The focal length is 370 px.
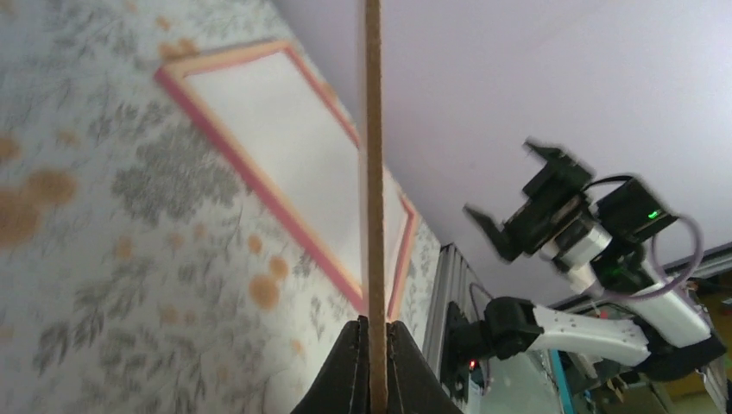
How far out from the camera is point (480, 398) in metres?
0.663

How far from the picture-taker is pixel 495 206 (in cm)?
88.3

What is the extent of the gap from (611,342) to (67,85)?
2.544 feet

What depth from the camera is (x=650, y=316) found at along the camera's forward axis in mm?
541

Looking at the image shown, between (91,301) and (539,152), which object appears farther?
(539,152)

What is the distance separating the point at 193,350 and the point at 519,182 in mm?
747

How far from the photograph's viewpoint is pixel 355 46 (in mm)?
803

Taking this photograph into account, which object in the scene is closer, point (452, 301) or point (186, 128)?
point (186, 128)

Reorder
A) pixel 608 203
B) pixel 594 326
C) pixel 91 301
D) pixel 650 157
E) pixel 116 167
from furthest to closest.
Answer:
pixel 650 157 → pixel 594 326 → pixel 608 203 → pixel 116 167 → pixel 91 301

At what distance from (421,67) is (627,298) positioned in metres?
0.561

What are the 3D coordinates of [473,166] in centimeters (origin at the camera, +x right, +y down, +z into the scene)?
(24.2, -8.9, 85.4)

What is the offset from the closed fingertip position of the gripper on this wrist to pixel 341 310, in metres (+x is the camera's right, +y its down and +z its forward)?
(-0.036, 0.101, 0.391)

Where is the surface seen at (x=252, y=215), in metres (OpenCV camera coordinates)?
(-0.134, 0.011, 0.436)

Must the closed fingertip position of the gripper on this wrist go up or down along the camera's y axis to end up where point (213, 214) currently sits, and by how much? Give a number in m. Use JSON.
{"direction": "up", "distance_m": 0.026}

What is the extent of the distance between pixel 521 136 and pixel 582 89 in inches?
5.58

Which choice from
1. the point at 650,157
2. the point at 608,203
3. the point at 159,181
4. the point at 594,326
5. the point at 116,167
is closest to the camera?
the point at 116,167

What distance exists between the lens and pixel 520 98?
0.770 m

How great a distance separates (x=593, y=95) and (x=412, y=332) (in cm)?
58.2

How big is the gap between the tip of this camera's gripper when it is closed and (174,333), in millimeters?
269

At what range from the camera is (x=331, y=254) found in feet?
1.627

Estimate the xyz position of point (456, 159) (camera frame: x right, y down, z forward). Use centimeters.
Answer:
(20.3, -10.5, 85.6)

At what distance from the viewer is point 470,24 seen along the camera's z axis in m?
0.736

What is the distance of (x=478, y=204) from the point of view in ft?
2.925

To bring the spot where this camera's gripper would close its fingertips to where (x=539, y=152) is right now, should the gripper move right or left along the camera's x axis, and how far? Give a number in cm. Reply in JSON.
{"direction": "right", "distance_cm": 18.4}

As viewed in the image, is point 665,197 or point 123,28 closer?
point 123,28

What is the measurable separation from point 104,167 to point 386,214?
1.597 feet

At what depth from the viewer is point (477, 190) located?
2.889 ft
